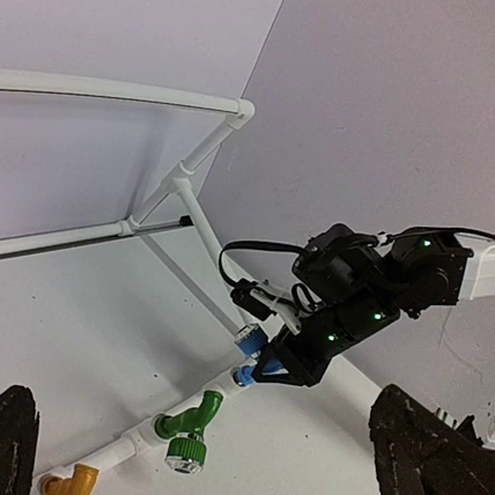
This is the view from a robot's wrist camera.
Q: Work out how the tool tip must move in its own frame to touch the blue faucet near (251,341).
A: 5.3 cm to the right / 25.7 cm down / 28.7 cm forward
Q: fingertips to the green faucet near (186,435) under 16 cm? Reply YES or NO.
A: NO
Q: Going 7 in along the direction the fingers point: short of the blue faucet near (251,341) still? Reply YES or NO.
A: YES
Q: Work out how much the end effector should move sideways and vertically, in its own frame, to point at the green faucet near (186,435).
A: 2.1 cm to the left / 26.0 cm down
